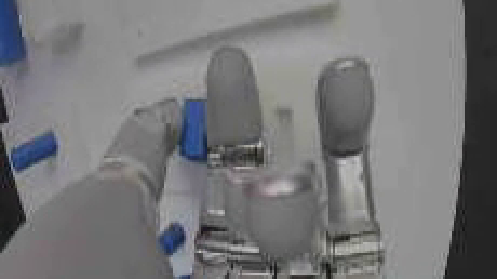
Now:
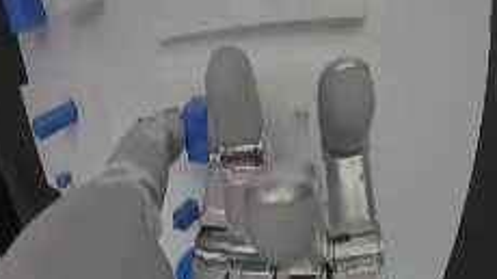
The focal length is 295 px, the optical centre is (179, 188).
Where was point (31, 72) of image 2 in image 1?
[11, 109]
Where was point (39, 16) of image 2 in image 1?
[20, 50]
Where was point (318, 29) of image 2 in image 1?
[293, 24]
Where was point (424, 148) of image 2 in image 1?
[409, 127]
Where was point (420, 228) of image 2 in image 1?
[414, 214]
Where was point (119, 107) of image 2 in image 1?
[99, 134]
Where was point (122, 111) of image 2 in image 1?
[101, 138]
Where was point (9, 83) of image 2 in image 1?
out of view
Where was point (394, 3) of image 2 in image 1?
out of view
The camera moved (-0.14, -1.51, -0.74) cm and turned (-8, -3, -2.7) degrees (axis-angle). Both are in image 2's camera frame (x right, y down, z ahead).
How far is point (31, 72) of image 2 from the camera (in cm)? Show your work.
In image 1: (11, 109)
Lens distortion: too large to triangulate
Depth ~ 29.9 cm
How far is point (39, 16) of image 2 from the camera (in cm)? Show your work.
In image 1: (20, 50)
Lens distortion: too large to triangulate
Depth ~ 22.9 cm
